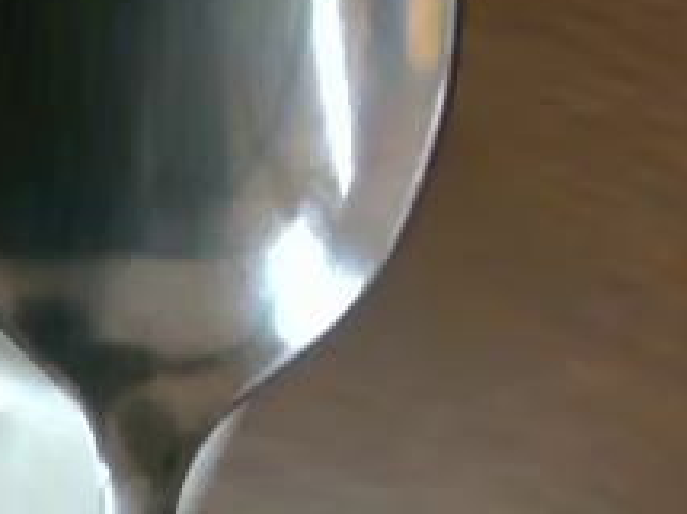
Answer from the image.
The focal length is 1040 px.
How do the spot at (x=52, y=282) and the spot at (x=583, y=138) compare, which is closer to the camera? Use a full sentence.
Comparing the spot at (x=52, y=282) with the spot at (x=583, y=138), the nearer to the camera is the spot at (x=52, y=282).
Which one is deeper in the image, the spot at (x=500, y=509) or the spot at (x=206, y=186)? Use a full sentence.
Between the spot at (x=206, y=186) and the spot at (x=500, y=509), the one lying at greater depth is the spot at (x=500, y=509).
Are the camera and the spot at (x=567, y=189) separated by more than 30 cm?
no
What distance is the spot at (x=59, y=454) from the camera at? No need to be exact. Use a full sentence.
The z-distance from the camera to the spot at (x=59, y=454) is 20 cm.
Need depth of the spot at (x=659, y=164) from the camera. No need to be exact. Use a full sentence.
Relative to the camera, the spot at (x=659, y=164) sits at a depth of 21 cm.
